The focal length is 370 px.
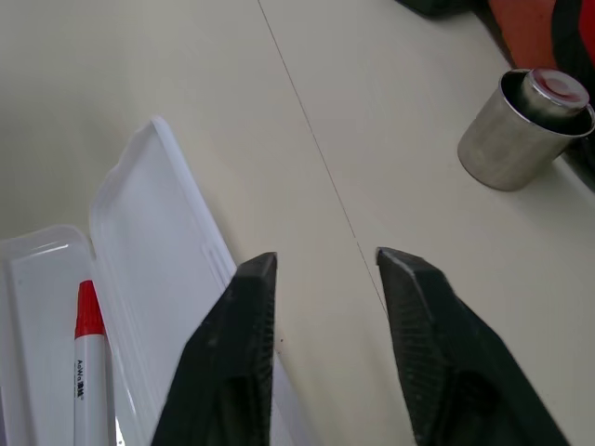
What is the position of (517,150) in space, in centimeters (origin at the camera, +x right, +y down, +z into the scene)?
(18.4, -6.0, 29.6)

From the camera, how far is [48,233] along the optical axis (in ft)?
0.77

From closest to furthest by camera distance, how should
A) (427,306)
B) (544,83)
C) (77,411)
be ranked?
(427,306)
(77,411)
(544,83)

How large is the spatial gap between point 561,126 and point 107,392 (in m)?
0.35

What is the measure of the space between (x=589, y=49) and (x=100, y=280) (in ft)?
1.37

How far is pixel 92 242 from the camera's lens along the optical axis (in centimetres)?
23.1

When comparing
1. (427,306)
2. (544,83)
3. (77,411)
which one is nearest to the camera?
(427,306)

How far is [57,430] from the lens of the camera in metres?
0.18

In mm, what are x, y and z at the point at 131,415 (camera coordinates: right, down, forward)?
(-81, 97, 183)

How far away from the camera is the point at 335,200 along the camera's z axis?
30.0 cm

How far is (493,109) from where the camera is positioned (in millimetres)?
294

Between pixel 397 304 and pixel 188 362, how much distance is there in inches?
1.87

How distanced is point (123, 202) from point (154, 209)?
0.112 feet

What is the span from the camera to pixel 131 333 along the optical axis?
7.86 inches

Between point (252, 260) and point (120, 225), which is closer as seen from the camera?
point (252, 260)

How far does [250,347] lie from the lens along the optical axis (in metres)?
0.06

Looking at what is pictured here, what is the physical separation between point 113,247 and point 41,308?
2.04 inches

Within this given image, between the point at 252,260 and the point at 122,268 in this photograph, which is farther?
the point at 122,268

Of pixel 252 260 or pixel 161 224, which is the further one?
pixel 161 224

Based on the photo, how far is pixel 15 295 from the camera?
210 millimetres

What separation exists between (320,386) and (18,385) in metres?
0.16

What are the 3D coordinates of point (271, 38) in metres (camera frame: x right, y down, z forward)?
(-0.021, -0.202, 0.399)

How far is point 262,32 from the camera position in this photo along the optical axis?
1.318 feet
